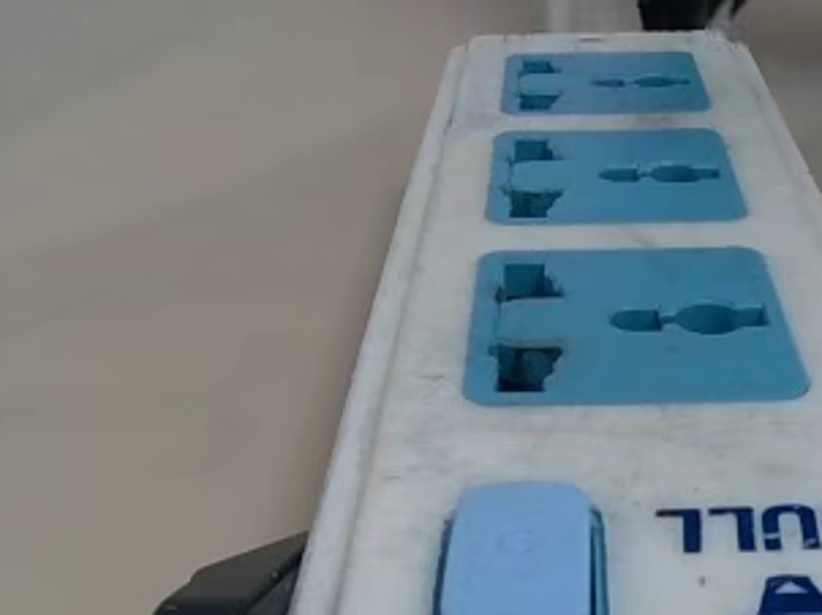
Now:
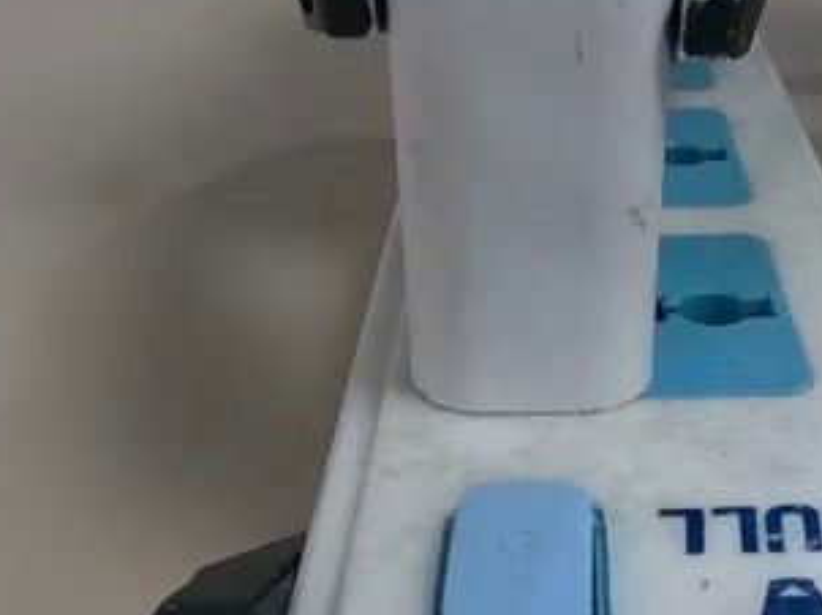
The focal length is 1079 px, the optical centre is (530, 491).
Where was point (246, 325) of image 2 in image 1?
hidden
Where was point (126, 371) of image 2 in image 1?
hidden
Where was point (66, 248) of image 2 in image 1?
hidden
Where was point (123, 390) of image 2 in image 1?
hidden
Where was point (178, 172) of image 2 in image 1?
hidden
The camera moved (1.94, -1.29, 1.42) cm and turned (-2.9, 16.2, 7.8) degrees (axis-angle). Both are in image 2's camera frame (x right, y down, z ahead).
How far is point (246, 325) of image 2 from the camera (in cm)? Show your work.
In image 1: hidden, so can't triangulate
Depth ≈ 16.7 cm
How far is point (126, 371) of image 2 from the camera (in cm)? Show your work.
In image 1: hidden, so can't triangulate
Depth ≈ 15.6 cm
